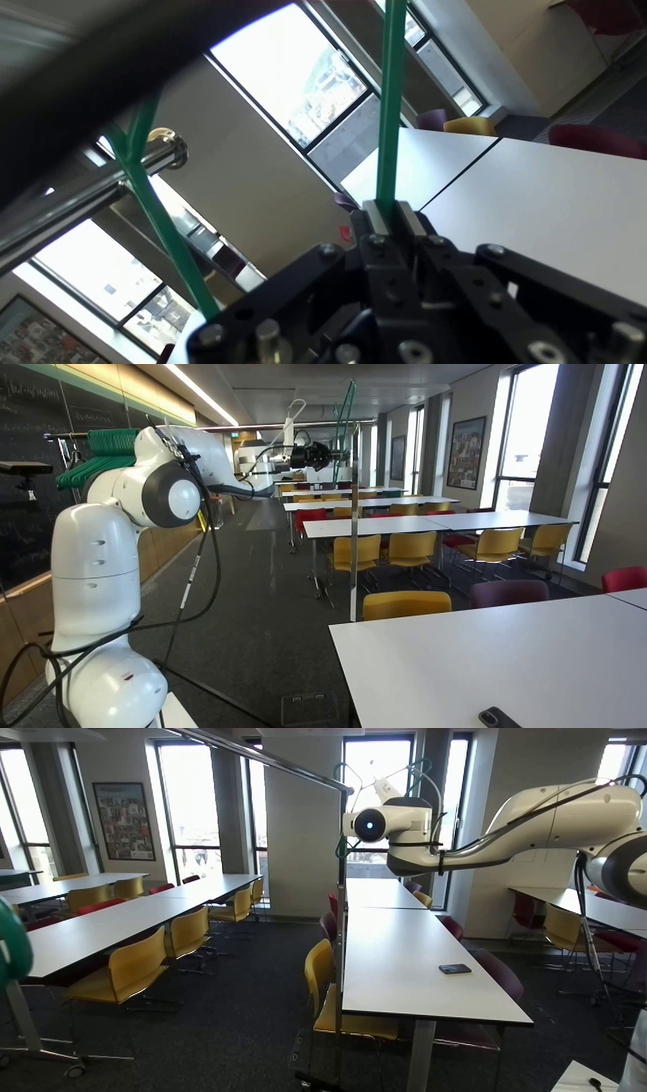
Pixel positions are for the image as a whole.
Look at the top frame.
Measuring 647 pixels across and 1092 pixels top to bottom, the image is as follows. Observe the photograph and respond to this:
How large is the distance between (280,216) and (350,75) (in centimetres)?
163.4

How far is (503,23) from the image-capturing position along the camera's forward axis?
2834 mm

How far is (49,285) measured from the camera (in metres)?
3.762

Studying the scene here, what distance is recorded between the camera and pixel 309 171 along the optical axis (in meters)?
3.554

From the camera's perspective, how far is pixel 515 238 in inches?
44.97

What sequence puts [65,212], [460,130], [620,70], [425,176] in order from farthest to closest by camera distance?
[620,70]
[460,130]
[425,176]
[65,212]

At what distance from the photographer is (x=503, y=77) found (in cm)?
313.2

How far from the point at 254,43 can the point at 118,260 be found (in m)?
2.817

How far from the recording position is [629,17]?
2325mm

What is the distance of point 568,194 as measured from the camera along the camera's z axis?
3.697 ft

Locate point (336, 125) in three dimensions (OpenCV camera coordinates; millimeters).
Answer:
(195, -609, 3734)

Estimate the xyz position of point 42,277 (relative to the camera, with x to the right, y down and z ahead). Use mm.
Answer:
(-2996, 1046, 3758)

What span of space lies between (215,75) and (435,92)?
2158 millimetres

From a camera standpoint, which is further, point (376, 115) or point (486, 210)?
point (376, 115)

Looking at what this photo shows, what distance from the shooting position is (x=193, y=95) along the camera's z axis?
328.2 cm

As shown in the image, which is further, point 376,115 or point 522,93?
point 376,115

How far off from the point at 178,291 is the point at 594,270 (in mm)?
3564

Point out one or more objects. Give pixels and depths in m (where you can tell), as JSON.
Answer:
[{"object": "thin green hanger", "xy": [390, 101]}, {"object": "rack", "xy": [65, 209], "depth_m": 0.189}]
